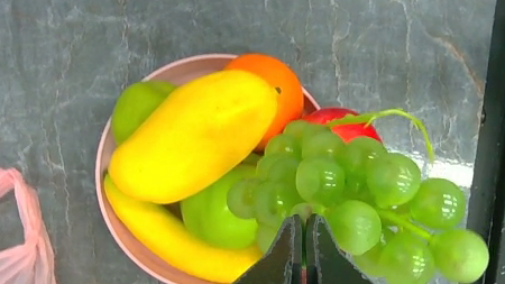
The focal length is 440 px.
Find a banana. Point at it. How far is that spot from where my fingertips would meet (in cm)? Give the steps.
Where the fingertips would meet: pixel (305, 226), depth ≈ 14.9 cm
Banana: pixel (150, 222), depth ≈ 34.0 cm
Forward = object depth − fingertip depth = 34.0 − 14.9 = 19.1 cm
Right of the fingertips ≈ -12.2 cm
Down from the fingertips ≈ 2.1 cm
Distance = √(forward² + right² + down²) = √(19.1² + (-12.2)² + 2.1²) = 22.8 cm
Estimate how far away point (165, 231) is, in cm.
34.0
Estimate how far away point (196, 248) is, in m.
0.34
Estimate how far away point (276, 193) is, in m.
0.17
